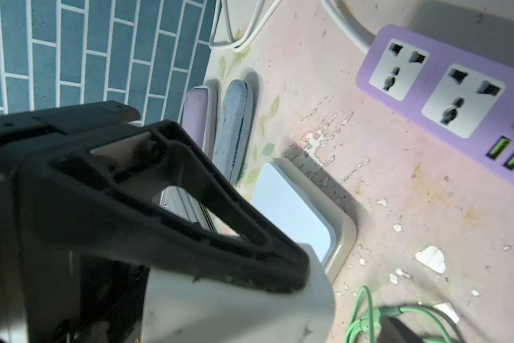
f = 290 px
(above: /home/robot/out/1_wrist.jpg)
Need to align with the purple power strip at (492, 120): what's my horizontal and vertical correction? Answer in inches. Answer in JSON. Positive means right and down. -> {"right_in": 5.7, "down_in": -1.4}
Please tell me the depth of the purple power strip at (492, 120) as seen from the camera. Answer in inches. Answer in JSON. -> {"estimate_in": 6.6}
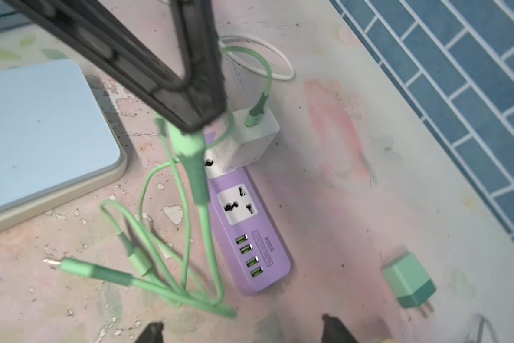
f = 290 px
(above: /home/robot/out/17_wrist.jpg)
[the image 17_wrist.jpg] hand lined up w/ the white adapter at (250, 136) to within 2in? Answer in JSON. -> {"estimate": true}
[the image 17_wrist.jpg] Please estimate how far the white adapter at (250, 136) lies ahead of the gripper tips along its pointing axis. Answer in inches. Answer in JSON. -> {"estimate_in": 7.7}
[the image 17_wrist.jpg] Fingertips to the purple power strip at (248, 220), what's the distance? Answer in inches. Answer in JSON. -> {"estimate_in": 8.0}
